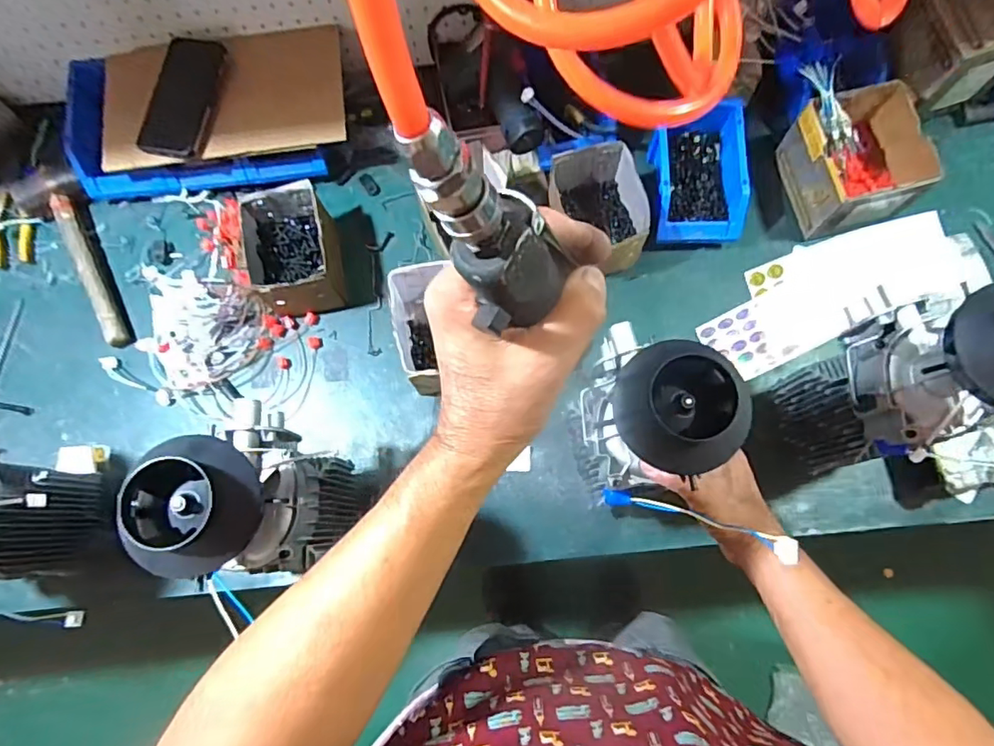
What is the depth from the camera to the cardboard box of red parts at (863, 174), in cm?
74.5
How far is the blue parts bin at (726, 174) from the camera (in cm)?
76.0
